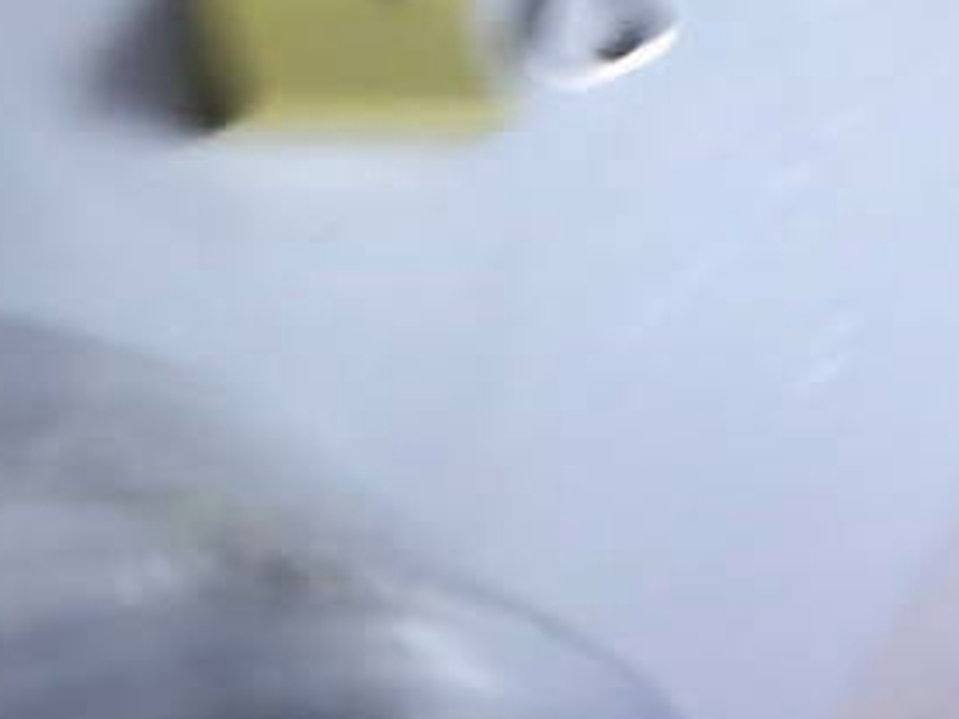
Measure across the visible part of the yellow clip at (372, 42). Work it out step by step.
Actual size ~ 2.5 cm
Edges: (194, 36), (476, 46)
Size in the image = sqrt((476 - 194)**2 + (46 - 36)**2) = 282 px
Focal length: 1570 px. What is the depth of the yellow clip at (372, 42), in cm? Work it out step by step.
Depth = focal length * actual size / size in the image = 1570 * 2.5 / 282 = 13.9 cm
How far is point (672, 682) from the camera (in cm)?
17.2
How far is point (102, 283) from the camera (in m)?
0.133
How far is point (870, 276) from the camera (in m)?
0.177
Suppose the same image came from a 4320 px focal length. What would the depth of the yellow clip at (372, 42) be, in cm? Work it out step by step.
Depth = focal length * actual size / size in the image = 4320 * 2.5 / 282 = 38.3 cm
